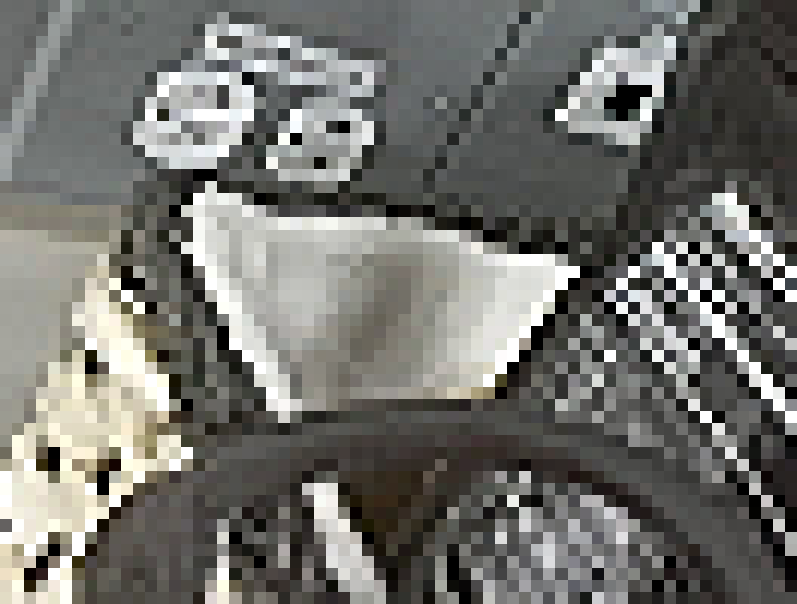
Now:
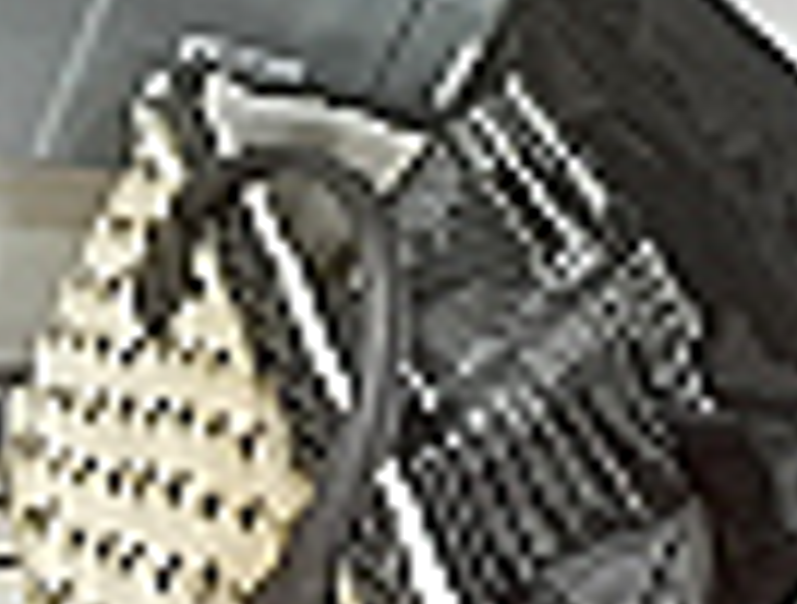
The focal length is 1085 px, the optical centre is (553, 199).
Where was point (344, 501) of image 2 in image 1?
out of view
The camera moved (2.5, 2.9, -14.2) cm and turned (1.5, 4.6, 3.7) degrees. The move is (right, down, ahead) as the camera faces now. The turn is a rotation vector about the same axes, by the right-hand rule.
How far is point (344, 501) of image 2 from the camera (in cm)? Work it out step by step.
Match in image 1: out of view, so can't triangulate
Estimated depth ≈ 25.9 cm
